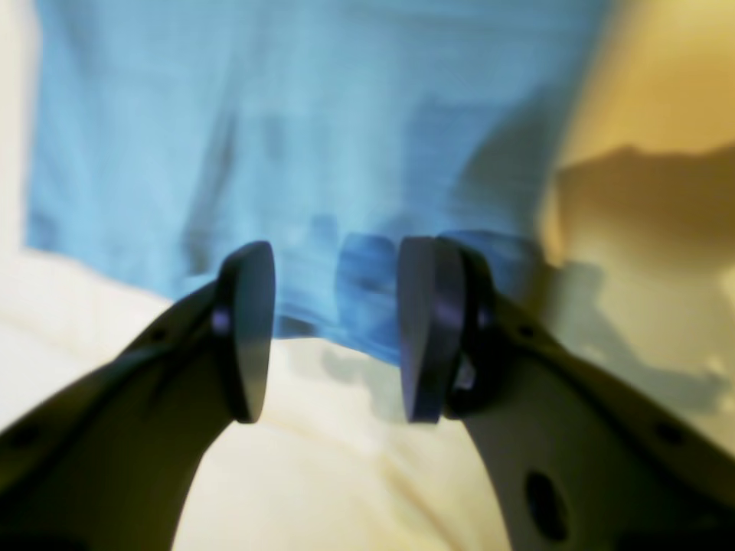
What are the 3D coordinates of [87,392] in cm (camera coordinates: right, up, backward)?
(-4.4, -1.8, -6.2)

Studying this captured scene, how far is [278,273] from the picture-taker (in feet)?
0.58

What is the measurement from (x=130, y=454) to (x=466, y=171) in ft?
0.39

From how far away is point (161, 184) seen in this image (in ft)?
0.63

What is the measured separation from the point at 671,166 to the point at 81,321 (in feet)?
0.94

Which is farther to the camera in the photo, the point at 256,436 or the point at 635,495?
the point at 256,436

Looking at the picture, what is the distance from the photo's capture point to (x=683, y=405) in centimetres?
13.8

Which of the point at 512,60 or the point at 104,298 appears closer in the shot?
the point at 512,60

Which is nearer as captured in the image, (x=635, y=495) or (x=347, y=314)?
(x=635, y=495)

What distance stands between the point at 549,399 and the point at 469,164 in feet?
0.28

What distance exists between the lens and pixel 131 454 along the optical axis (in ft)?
0.21

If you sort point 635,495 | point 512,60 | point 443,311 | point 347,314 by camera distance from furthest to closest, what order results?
point 347,314 → point 512,60 → point 443,311 → point 635,495

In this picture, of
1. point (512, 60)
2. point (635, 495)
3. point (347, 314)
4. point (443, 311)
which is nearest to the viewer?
point (635, 495)

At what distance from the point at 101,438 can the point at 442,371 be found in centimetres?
6.0

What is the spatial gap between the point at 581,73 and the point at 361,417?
15.0cm

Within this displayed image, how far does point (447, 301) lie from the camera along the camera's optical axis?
0.08 meters

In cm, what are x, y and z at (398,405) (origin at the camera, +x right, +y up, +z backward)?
(1.3, -5.6, -17.8)

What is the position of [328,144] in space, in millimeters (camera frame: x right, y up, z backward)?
(-15, 48, -154)

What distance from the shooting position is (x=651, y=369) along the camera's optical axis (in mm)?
138

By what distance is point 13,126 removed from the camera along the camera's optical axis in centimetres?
22.1

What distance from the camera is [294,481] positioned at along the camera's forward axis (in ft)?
0.67

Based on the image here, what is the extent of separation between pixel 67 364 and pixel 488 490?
0.25 m

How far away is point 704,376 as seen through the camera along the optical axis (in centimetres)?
13.3
